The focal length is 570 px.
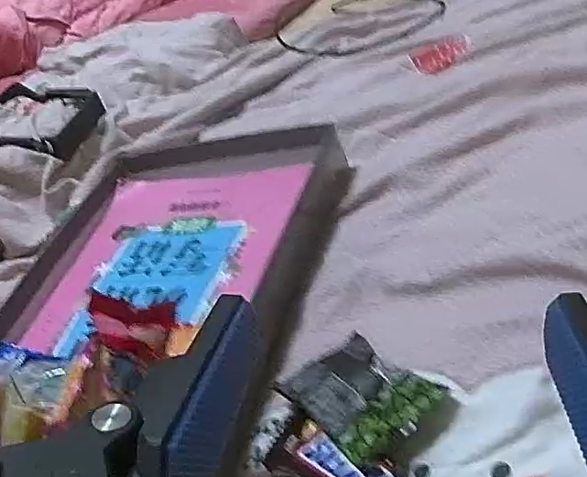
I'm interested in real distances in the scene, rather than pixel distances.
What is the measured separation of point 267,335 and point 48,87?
52.5 centimetres

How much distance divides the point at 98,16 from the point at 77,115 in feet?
1.522

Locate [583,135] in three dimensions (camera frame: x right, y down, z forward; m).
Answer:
(0.185, -0.063, 0.322)

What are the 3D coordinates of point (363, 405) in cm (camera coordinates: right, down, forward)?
(2.6, 6.8, 22.1)

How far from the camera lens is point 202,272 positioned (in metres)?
0.378

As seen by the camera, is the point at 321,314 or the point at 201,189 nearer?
the point at 321,314

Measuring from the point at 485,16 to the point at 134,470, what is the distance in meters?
0.587

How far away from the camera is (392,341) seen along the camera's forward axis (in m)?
0.269

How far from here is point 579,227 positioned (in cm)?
24.9

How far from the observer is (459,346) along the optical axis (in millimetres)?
244

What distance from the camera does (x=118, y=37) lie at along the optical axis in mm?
743

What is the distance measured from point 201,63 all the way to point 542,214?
0.529 m

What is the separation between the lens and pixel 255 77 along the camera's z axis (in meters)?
0.589

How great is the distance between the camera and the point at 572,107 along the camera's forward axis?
13.76 inches

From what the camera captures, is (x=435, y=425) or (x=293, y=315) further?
(x=293, y=315)

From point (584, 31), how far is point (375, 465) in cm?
41.5

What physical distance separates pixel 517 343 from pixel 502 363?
0.037ft

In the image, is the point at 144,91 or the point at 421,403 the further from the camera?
the point at 144,91

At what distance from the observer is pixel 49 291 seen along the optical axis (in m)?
0.431

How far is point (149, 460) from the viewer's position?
7.8cm

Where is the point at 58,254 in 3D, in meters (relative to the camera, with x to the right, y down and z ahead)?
(-0.199, 0.019, 0.446)

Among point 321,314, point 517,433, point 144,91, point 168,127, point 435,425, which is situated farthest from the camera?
point 144,91

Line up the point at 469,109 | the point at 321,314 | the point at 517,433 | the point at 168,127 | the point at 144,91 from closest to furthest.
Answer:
the point at 517,433 → the point at 321,314 → the point at 469,109 → the point at 168,127 → the point at 144,91
